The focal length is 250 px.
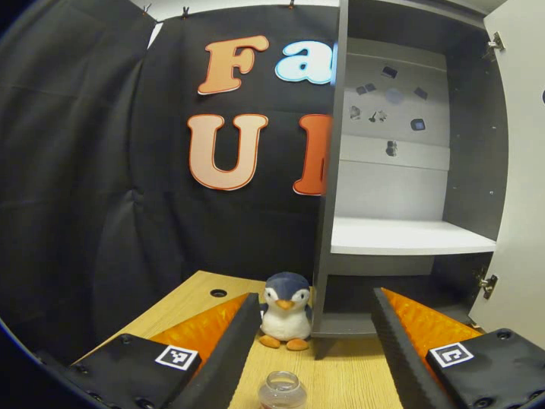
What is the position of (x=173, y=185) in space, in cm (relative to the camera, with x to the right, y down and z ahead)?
(-40.9, -8.2, 93.9)

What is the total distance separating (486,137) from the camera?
37.0 centimetres

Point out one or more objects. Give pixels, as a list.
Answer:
- bench (353, 394)

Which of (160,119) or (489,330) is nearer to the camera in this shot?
(489,330)

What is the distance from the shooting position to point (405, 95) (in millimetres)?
556

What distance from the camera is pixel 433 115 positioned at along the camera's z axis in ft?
1.78

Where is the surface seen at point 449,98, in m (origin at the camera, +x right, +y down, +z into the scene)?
(0.520, -0.357, 0.516)

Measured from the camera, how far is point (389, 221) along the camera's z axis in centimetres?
55.9

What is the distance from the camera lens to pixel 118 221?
2.712 ft

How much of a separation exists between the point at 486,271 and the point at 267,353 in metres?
0.54

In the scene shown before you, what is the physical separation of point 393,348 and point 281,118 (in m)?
0.83

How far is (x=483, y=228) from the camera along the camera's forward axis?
38.1 centimetres

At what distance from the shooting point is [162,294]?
0.98 m

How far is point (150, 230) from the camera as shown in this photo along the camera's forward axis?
0.94 meters

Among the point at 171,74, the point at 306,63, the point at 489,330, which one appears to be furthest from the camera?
the point at 171,74

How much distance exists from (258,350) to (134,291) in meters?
0.66

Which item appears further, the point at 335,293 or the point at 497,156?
the point at 335,293

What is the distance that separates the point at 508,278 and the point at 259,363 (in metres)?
0.55
